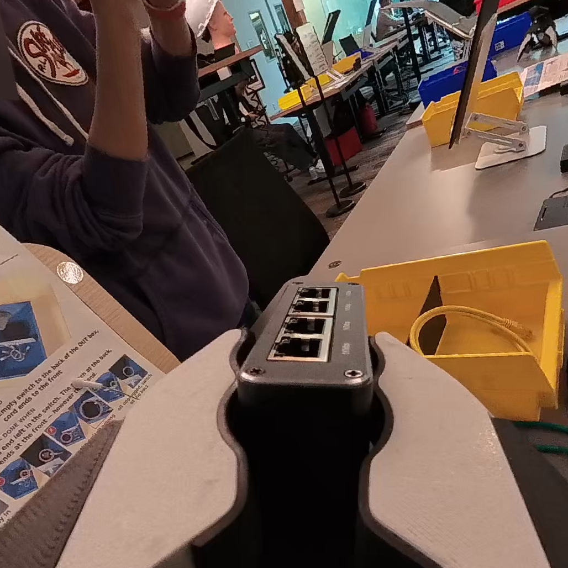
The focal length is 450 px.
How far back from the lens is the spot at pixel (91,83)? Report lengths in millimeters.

794 mm

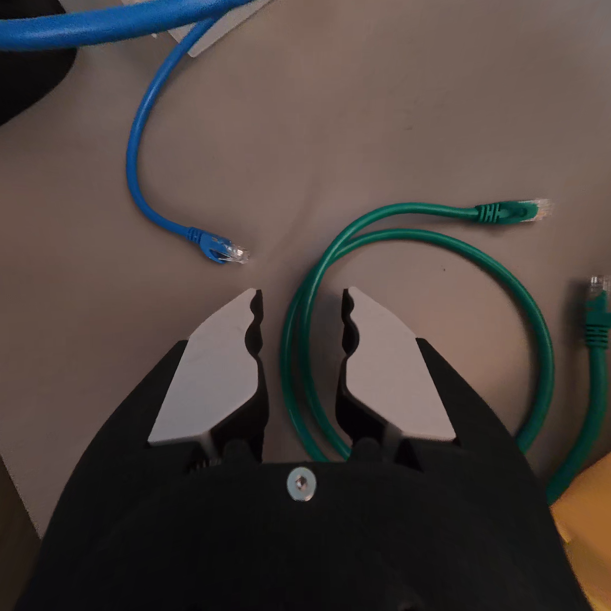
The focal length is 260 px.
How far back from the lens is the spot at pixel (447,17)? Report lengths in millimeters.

179 mm

